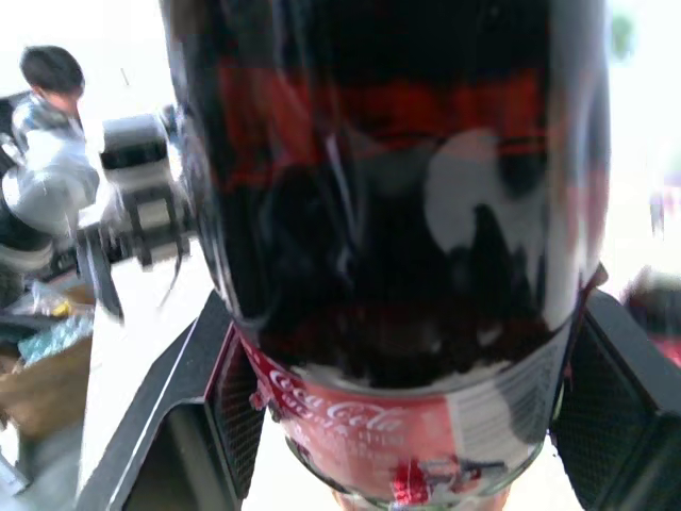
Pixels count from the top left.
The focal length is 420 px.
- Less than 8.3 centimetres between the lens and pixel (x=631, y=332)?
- yes
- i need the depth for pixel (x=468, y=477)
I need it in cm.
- Looks like 6.3 centimetres.
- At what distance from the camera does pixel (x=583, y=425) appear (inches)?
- About 2.6 inches.
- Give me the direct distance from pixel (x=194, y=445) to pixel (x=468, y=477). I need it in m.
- Looks like 0.041 metres.
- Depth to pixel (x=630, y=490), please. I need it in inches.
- 2.3 inches.
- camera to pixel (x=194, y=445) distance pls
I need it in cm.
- Around 5.9 centimetres.
